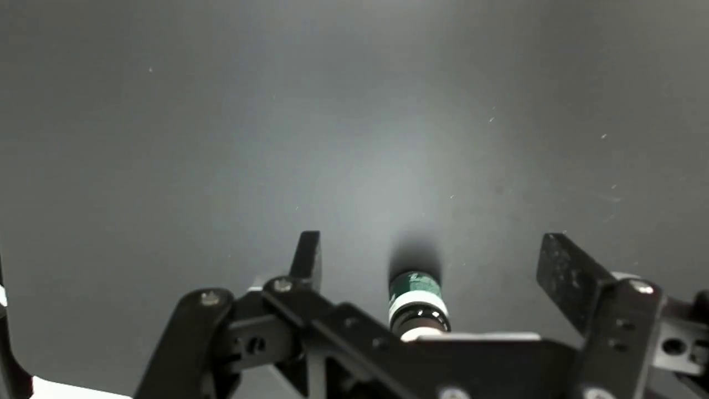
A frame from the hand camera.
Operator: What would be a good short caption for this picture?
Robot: Robot gripper over a small item on grey
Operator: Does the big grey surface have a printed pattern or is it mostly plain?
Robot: Mostly plain, with a few tiny specks
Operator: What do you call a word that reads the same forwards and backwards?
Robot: It is called a palindrome.
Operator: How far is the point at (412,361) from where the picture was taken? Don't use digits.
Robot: eight centimetres
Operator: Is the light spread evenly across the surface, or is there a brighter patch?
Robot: Brighter patch near the middle
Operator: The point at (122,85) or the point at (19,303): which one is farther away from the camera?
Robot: the point at (19,303)
